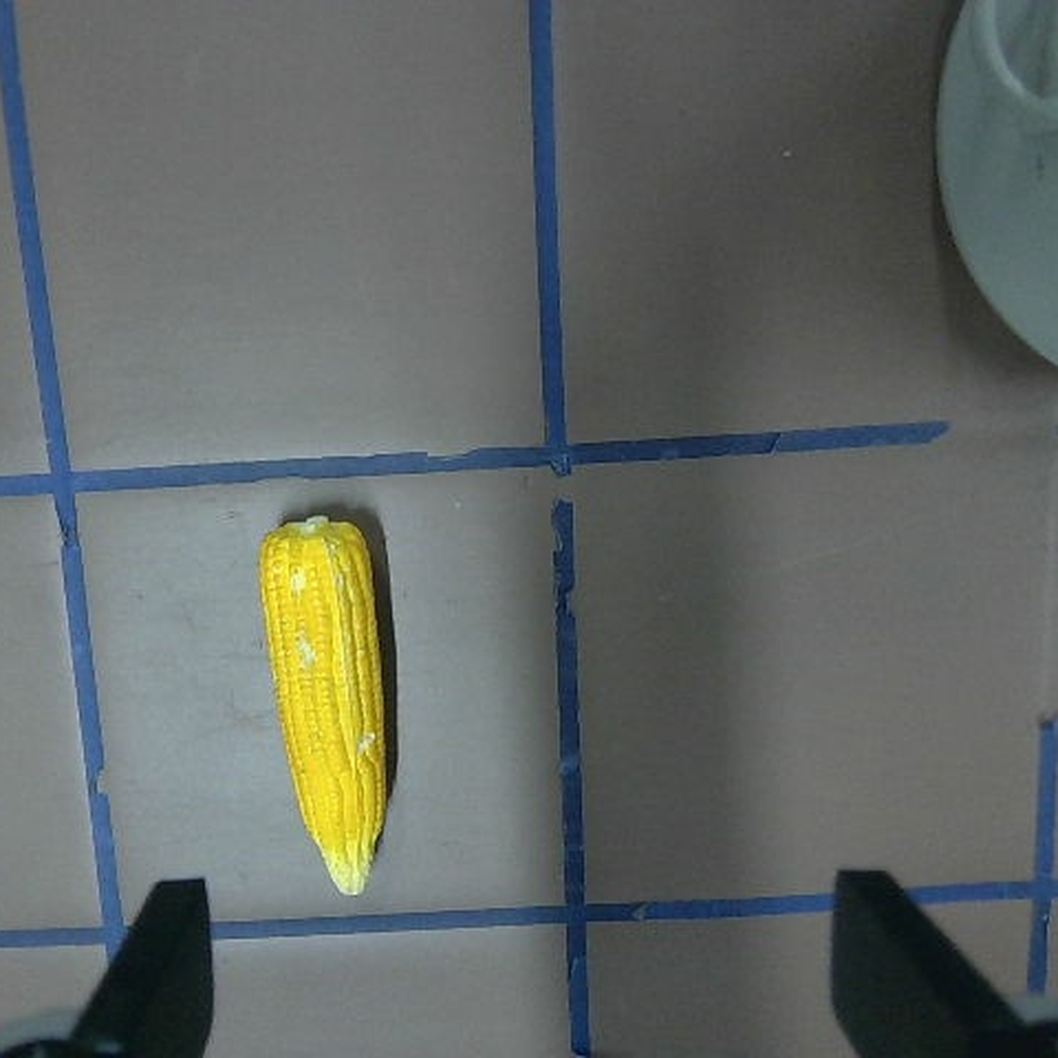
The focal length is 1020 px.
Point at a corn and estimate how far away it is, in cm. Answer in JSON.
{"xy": [318, 583], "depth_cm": 45.0}
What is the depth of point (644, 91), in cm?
45.7
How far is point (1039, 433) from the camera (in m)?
0.483
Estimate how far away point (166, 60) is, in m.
0.457
